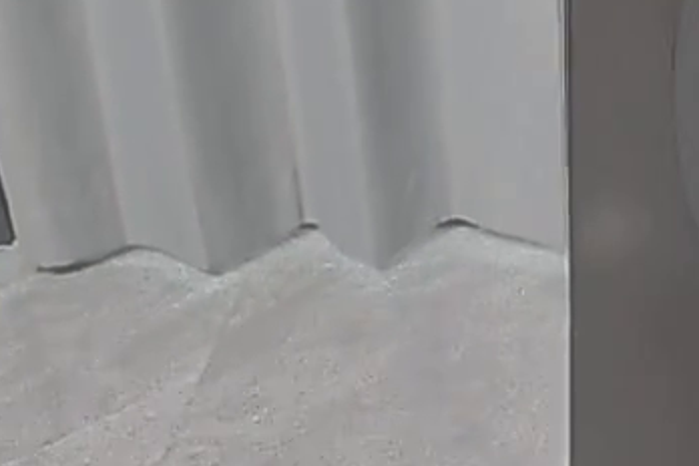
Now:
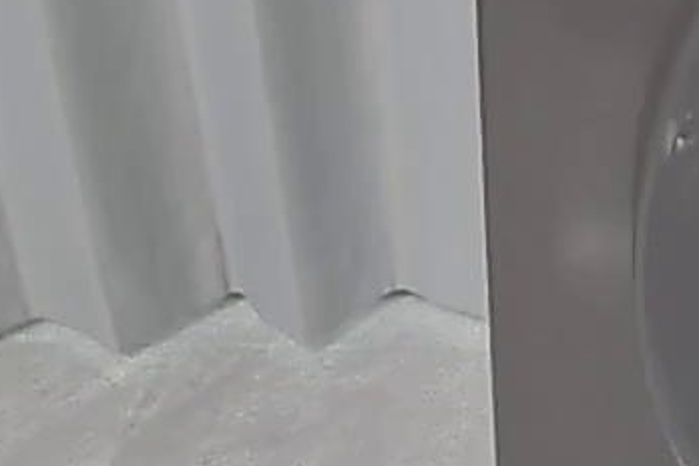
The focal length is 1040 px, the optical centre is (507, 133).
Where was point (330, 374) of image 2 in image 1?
[396, 287]
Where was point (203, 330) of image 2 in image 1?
[282, 254]
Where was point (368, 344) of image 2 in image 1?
[429, 264]
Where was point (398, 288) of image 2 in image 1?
[454, 217]
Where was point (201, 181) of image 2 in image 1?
[284, 120]
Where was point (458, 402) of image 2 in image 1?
[510, 308]
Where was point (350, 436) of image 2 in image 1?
[417, 334]
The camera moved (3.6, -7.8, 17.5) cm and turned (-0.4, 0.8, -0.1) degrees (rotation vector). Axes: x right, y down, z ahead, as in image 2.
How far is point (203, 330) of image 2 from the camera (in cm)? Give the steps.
In image 1: (282, 254)
Lens distortion: too large to triangulate
Estimated depth ≈ 117.8 cm
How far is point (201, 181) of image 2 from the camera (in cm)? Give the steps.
In image 1: (284, 120)
Lens distortion: small
Corrected for the turn = (284, 120) rotated by (0.4, -0.8, 0.1) degrees = (269, 112)
Parallax in y = 112 − 181 = -69 px
Pixels from centre = 112 − 133 = -21 px
Depth = (focal length × move down − pixels from centre × move ahead) / parallax = (1040 × (-7.8) − (-21) × 17.5) / (-69) = (-8112 − (-367.5)) / (-69) = -7744.5 / (-69) = 112.2 cm
